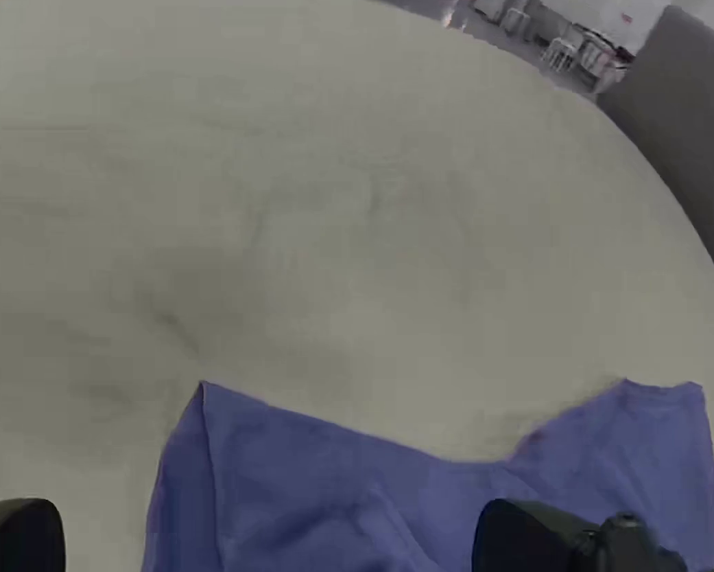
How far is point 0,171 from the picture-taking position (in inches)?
7.78

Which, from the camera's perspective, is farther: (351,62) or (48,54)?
(351,62)

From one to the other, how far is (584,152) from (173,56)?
71.0 cm

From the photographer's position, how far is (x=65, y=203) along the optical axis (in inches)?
8.05

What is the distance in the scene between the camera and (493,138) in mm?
497

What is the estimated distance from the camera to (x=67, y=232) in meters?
0.194

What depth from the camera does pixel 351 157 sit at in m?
0.339

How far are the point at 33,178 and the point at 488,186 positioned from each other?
0.416 m

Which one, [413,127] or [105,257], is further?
[413,127]

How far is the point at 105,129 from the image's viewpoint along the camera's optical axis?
0.259 metres

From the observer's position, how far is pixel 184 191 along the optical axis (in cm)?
24.6

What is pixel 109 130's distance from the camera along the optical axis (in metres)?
0.259

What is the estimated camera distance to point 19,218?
0.608 feet

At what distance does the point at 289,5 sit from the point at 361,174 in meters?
0.554

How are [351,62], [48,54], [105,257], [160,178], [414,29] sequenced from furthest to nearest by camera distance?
[414,29] → [351,62] → [48,54] → [160,178] → [105,257]

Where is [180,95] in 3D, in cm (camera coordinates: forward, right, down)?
(31.9, -15.8, -18.6)

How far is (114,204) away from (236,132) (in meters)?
0.130

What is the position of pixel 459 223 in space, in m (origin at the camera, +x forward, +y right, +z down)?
(0.337, 0.091, -0.054)

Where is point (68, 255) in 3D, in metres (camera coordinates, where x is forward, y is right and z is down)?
(0.187, -0.169, -0.021)

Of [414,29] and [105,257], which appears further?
[414,29]

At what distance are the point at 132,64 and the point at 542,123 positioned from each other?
672 mm

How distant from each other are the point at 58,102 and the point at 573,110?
42.87 inches

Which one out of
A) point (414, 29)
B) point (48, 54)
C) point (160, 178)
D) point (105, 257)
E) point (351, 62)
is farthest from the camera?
point (414, 29)
